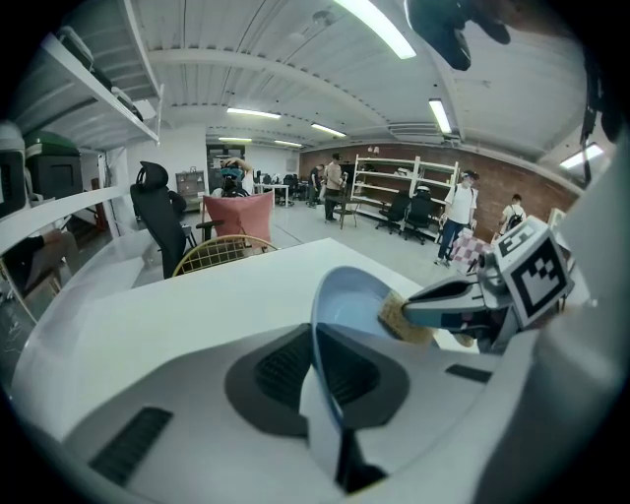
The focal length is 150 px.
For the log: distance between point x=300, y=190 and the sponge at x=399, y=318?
627 centimeters
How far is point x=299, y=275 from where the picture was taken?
37 centimeters
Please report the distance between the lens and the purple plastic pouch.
no purple plastic pouch visible
